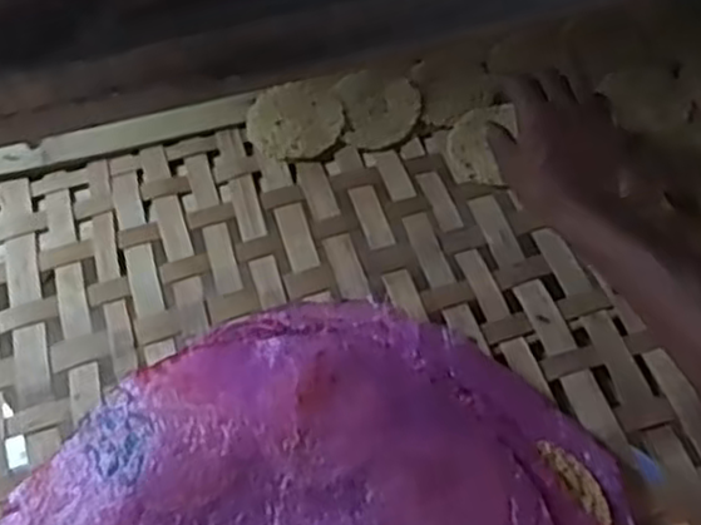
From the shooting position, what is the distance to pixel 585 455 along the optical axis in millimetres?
545

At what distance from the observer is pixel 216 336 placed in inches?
22.99

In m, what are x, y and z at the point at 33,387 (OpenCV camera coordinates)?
(-0.210, 0.080, 0.613)

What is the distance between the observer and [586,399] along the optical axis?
586 mm

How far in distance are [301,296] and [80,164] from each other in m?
0.225

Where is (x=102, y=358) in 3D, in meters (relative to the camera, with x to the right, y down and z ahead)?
(-0.169, 0.062, 0.623)

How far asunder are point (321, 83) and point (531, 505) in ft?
1.295

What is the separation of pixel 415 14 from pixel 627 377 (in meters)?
0.573

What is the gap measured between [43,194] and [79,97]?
0.312 meters

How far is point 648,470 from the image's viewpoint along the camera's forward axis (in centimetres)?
55.3

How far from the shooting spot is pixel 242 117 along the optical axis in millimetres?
730

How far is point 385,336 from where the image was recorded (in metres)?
0.587

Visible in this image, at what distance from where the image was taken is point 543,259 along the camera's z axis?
0.645 m

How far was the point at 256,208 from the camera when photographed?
26.89 inches

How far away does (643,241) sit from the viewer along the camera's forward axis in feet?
1.723

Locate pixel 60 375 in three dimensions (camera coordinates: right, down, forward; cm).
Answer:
(-19.4, 7.2, 61.7)

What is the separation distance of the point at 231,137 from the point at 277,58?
0.332m
